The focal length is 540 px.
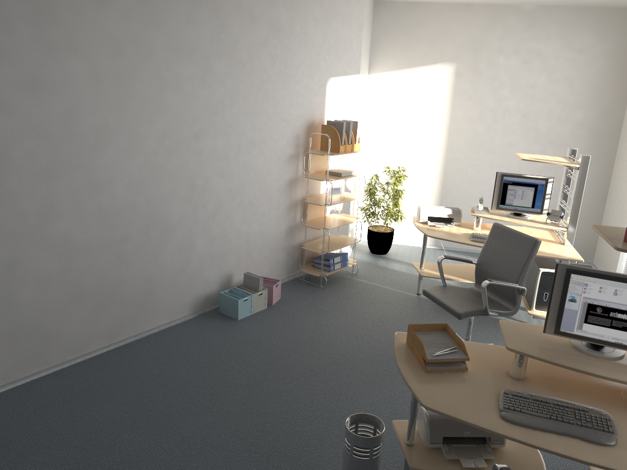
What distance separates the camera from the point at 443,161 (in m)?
6.84

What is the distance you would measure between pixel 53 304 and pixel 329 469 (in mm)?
2197

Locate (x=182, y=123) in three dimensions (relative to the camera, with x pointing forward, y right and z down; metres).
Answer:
(4.29, -1.04, -0.88)

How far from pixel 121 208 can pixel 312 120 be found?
2.28m

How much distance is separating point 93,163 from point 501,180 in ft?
11.9

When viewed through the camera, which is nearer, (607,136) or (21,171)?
(21,171)

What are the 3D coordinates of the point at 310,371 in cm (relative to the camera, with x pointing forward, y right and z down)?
(405, -2, 102)

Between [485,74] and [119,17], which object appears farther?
[485,74]

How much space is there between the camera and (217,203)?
4766 mm

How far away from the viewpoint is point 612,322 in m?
2.59

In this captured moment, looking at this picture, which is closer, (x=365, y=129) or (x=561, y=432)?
(x=561, y=432)

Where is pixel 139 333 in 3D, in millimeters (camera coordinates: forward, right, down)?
(4417, -1417, 799)

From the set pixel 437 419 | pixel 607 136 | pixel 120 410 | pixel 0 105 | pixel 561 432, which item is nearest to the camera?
pixel 561 432

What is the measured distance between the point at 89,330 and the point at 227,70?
2.34m

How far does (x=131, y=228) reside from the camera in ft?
13.6

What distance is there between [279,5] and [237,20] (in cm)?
53

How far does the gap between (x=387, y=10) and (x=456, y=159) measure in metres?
1.99

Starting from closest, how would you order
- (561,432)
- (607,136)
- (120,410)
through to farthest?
(561,432)
(120,410)
(607,136)

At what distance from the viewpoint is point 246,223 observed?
5108 mm

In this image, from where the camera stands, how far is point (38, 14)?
329 centimetres

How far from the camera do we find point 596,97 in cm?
629

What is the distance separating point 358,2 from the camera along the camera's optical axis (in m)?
5.69

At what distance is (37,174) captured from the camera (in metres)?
3.49
